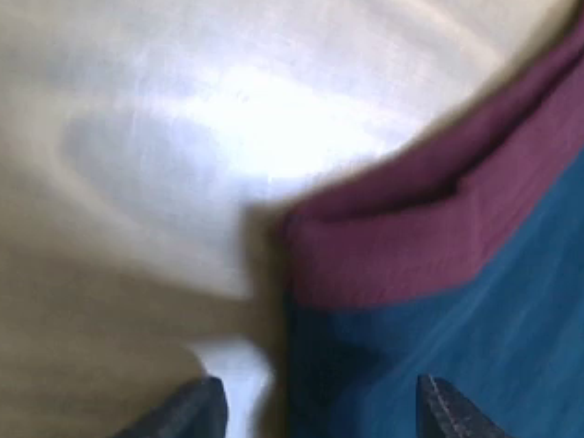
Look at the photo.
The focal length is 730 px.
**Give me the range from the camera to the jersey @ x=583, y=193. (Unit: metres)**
Around 0.180 m.

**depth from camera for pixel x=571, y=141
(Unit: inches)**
That's 6.7 in.

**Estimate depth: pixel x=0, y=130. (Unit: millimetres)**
The depth is 122 mm.

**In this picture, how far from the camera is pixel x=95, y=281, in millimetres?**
About 135 mm from the camera.

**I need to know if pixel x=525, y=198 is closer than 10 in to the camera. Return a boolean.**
True

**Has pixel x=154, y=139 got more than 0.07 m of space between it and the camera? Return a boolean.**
True

